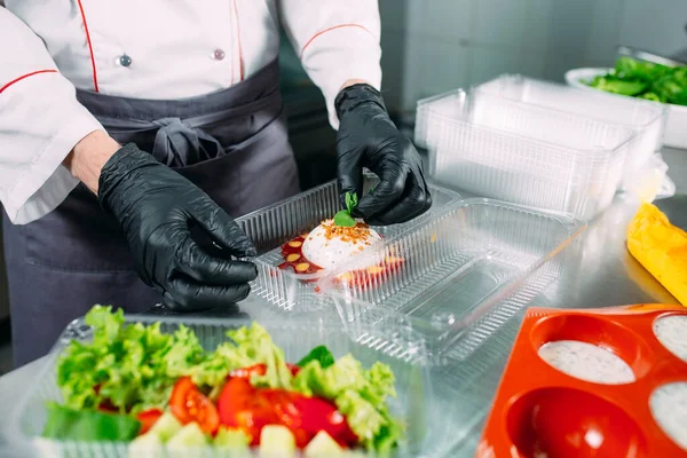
> Could you estimate how far the clear plastic food container seen at column 455, row 273 is from the camera?
Estimated at 798 mm.
> Can u tell how long the white food portion seen at column 586, row 362 is
It's 68 mm long.
> Can you estimate how far the black latex glove seen at column 170, row 233 is from the white food portion seen at column 586, row 362?
Just about 308 mm.
> Determine whether the white bowl or the white food portion seen at column 586, row 362 is closer to the camera.
It's the white food portion.
